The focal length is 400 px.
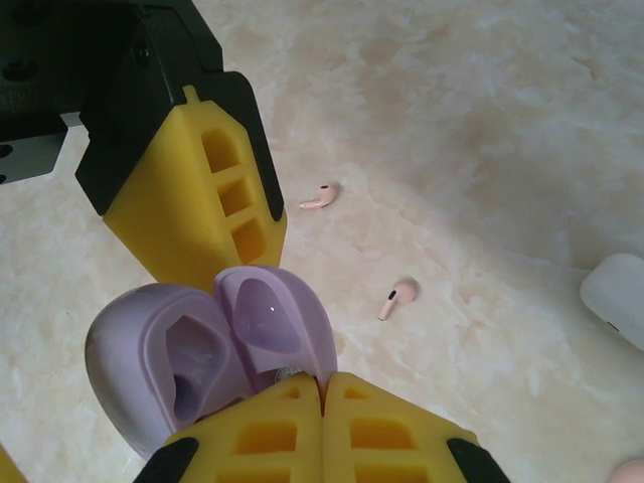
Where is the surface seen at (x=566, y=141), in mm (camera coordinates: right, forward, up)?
(188, 303, 81)

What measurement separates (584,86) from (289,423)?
1.200 feet

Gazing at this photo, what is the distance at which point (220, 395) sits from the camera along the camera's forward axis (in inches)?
3.22

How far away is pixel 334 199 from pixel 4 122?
254 mm

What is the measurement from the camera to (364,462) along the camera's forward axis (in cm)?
5.8

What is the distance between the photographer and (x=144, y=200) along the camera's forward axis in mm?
106

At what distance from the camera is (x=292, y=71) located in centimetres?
39.7

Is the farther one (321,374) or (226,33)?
(226,33)

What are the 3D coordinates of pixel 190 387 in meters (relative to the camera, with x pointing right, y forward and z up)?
(-0.026, 0.079, -0.028)

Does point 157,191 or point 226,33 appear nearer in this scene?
point 157,191

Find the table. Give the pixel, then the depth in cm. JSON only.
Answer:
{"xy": [483, 121], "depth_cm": 32.6}

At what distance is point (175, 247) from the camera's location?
107mm

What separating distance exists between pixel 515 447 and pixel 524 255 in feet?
0.414

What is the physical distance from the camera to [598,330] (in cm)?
25.3

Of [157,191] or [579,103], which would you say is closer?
[157,191]

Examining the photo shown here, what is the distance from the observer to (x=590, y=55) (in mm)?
324

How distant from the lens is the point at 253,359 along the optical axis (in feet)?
0.292

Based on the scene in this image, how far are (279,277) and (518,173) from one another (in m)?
0.280
